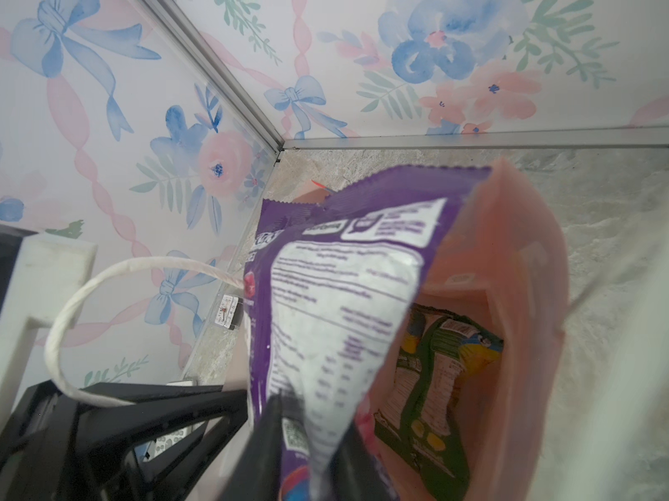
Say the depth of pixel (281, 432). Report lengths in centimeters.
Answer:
Around 7 cm.
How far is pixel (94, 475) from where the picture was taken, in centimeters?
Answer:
Around 10 cm.
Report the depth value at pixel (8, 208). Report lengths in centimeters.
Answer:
Around 33 cm.
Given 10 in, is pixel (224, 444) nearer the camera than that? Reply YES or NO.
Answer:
YES.
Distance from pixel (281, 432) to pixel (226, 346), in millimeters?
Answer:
Around 488 mm.
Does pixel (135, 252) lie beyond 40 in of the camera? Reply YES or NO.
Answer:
NO.
